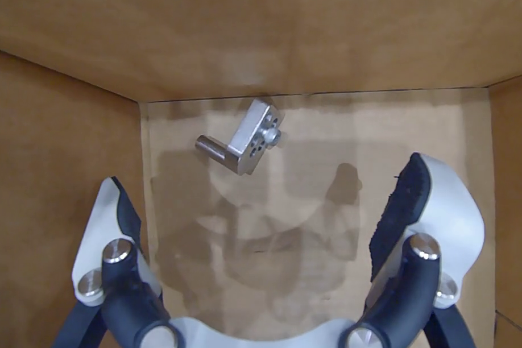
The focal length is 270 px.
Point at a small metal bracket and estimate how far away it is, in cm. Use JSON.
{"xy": [243, 140], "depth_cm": 14.2}
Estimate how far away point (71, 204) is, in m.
0.108
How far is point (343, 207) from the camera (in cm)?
16.3
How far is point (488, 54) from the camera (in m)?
0.102
